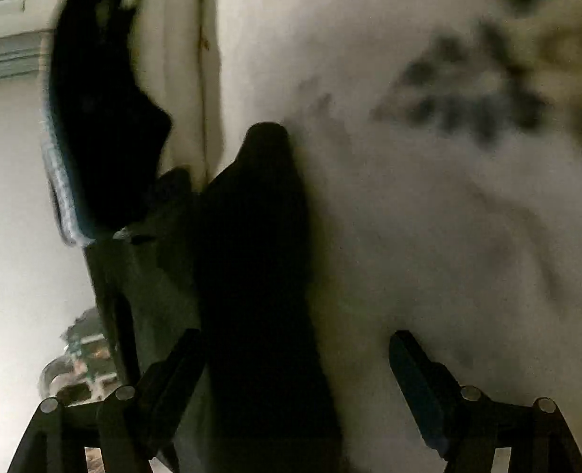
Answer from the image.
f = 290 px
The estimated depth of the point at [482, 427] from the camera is 4.6 cm.
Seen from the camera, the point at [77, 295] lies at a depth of 135.0 cm.
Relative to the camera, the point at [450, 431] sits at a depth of 5.1 cm.
